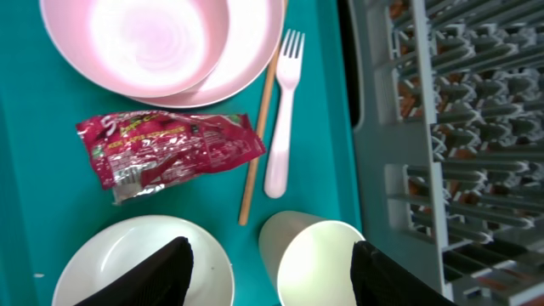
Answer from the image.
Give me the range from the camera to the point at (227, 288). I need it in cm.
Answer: 21.5cm.
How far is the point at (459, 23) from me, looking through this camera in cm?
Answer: 32.2cm.
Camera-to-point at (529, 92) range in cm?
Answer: 35.7cm.
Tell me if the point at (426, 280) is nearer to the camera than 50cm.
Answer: Yes.
